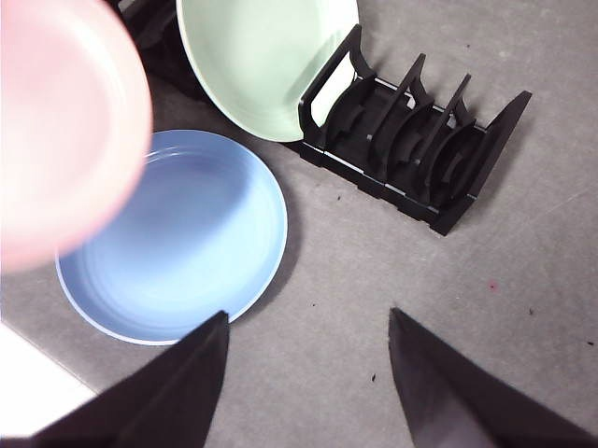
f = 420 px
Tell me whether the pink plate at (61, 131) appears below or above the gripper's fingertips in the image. In the image, the pink plate at (61, 131) is above the gripper's fingertips.
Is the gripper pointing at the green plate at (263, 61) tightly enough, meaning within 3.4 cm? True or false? false
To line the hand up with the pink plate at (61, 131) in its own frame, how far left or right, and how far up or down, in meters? The in-plane displacement from the gripper axis to the pink plate at (61, 131) amounts to 0.162 m left and 0.028 m up.
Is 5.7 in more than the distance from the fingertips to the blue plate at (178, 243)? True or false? false
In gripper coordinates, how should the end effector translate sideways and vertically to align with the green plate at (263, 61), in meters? The gripper should go 0.040 m left and 0.070 m up.
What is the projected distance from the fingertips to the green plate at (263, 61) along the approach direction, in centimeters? Roughly 31.2 cm.
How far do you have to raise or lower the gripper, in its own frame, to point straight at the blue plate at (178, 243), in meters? The TCP, moving up or down in the gripper frame to center on the blue plate at (178, 243), needs to go 0.084 m down.
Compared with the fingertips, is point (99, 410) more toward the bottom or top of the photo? Point (99, 410) is closer to the bottom edge than the fingertips.
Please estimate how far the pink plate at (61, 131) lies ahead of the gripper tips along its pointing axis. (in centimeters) The pink plate at (61, 131): 17.8 cm.
